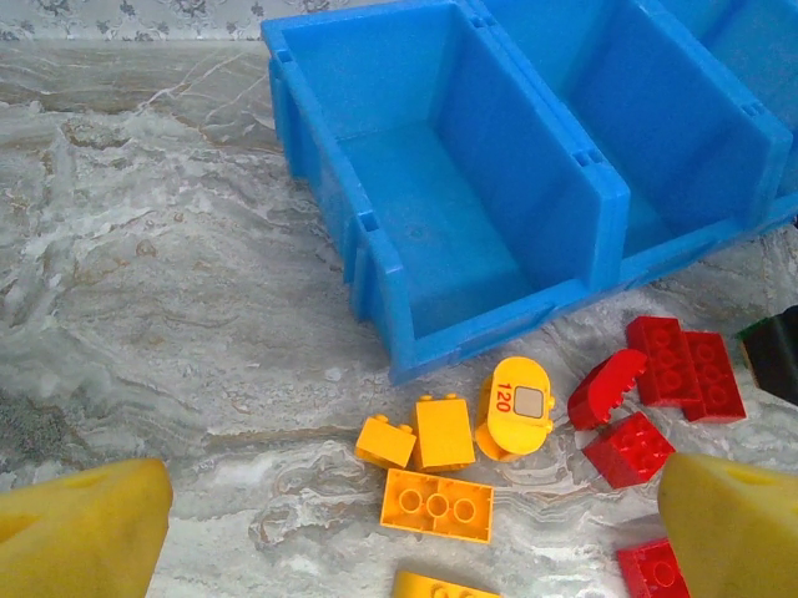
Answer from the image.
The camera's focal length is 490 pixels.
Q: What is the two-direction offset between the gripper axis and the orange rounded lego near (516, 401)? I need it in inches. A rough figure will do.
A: 3 in right / 5 in down
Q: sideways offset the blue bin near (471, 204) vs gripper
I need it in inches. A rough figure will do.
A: 2 in right
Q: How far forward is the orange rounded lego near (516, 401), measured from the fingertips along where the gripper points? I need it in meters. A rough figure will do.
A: ~0.18 m
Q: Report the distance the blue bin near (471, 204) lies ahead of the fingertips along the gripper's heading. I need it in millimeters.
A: ~336 mm
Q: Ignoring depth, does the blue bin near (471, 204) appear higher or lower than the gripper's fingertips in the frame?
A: higher
